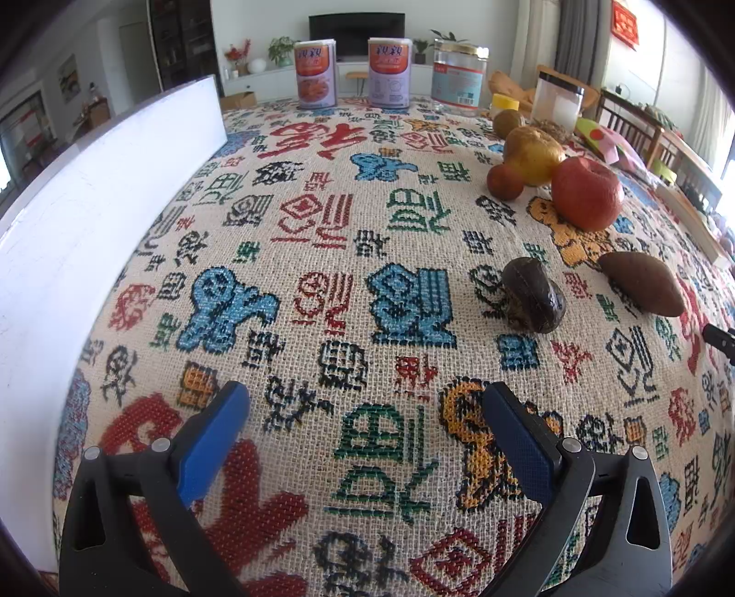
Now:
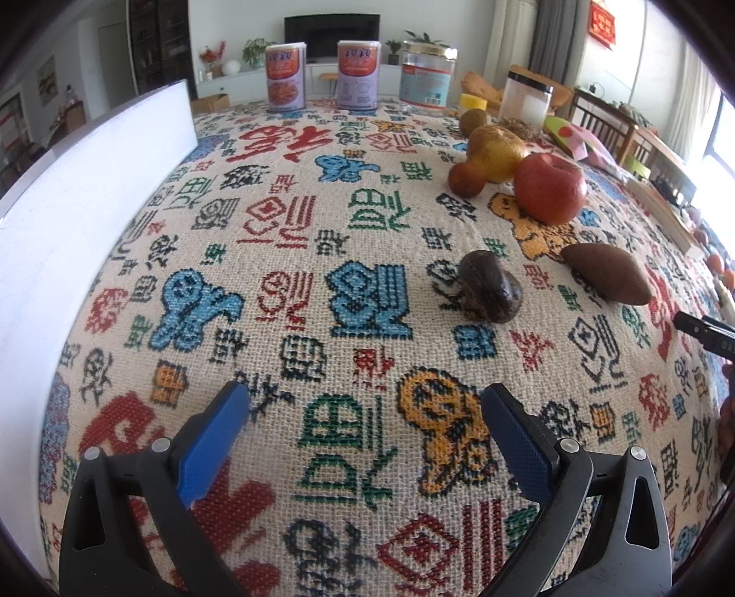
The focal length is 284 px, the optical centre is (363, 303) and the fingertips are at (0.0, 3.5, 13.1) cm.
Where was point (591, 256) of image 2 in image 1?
[628, 265]
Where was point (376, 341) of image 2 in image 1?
[419, 348]
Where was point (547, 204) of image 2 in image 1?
[586, 210]
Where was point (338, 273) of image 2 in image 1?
[379, 275]
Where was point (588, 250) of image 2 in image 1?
[625, 259]
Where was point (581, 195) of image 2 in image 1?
[618, 201]
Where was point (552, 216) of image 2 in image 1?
[590, 222]
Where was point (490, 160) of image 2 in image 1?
[528, 163]
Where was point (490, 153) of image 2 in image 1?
[528, 155]
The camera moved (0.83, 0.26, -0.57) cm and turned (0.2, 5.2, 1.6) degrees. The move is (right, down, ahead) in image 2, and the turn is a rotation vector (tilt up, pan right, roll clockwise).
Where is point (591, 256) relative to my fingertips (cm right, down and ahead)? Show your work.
In image 1: (628, 265)
Lens distortion: too large to triangulate
Estimated depth ~ 15.6 cm
Right of the camera ~ 16.7 cm
Down from the camera ~ -3.4 cm
Offset = (right, down, depth) - fingertips = (16.7, -3.4, 15.6) - (0.0, 3.5, 13.1) = (16.7, -6.9, 2.5) cm
Between the fingers? no
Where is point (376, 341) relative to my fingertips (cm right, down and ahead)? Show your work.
In image 1: (419, 348)
Lens distortion: small
With the camera's turn undone = (419, 348) rotated by (-0.2, -5.2, -1.6) degrees = (394, 347)
Parallax in x = 394 - 376 = 18 px
Pixels from centre = 394 - 363 = 31 px
Depth = (focal length * move right - pixels from centre * move ahead) / parallax = (284 * 0.83 - 31 * (-0.57)) / 18 = (235.72 - (-17.67)) / 18 = 253.39 / 18 = 14.1 cm
Right of the camera = (x - centre x) * depth / focal length = (376 - 363) * 14.1 / 284 = 0.6 cm
Down from the camera = (y - centre y) * depth / focal length = (341 - 303) * 14.1 / 284 = 1.9 cm
Offset = (right, down, depth) - fingertips = (0.6, 1.9, 14.1) - (0.0, 3.5, 13.1) = (0.6, -1.6, 1.0) cm
Between the fingers? maybe
